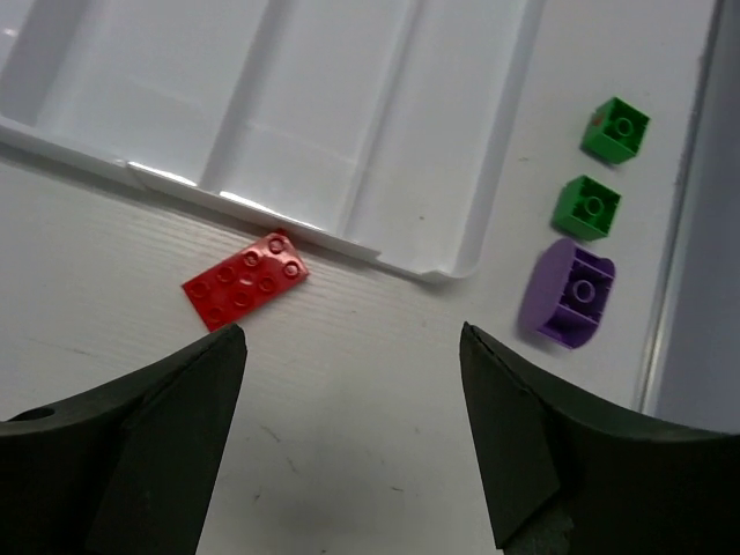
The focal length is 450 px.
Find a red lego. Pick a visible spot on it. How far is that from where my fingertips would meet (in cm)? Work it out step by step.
Where the fingertips would meet: pixel (351, 334), depth ≈ 14.9 cm
Red lego: pixel (263, 271), depth ≈ 25.4 cm
Ahead = object depth − fingertip depth = 25.4 − 14.9 = 10.5 cm
Right of the fingertips ≈ -5.4 cm
Down from the fingertips ≈ -2.4 cm
Total distance = √(ahead² + right² + down²) = √(10.5² + (-5.4)² + (-2.4)²) = 12.0 cm
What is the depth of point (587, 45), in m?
0.33
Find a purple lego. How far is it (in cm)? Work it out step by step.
Pixel: (567, 295)
Edges: (549, 336), (585, 251)
Apparent size = √((585 − 549)² + (336 − 251)²) = 92 px
Actual size ≈ 5.6 cm
Distance from the camera = focal length × actual size / apparent size = 450 × 5.6 / 92 = 27.4 cm
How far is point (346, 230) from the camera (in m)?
0.28
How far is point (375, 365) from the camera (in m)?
0.28
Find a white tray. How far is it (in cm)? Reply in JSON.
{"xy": [342, 121], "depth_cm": 28.8}
